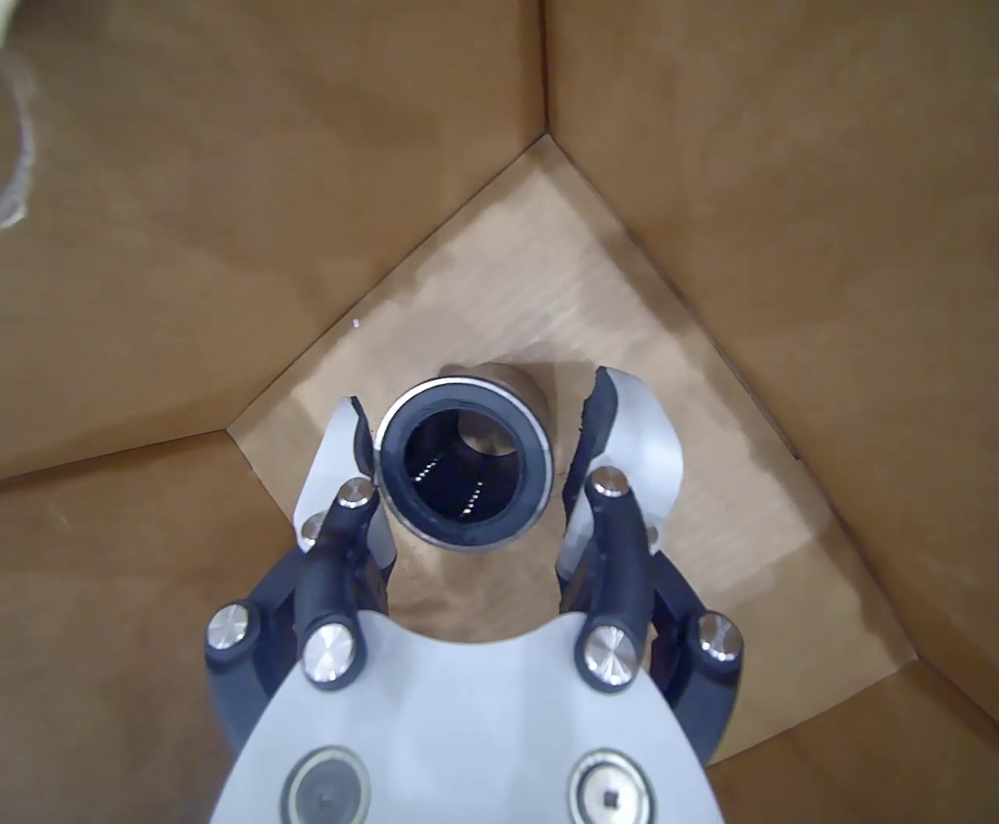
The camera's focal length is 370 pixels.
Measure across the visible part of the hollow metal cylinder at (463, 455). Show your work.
Actual span ≈ 5.1 cm
Edges: (457, 368), (470, 552)
Span in pixels = sqrt((470 - 457)^2 + (552 - 368)^2) = 184 px
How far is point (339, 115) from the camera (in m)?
0.08
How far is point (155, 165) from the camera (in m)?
0.07
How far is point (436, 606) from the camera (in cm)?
18.3
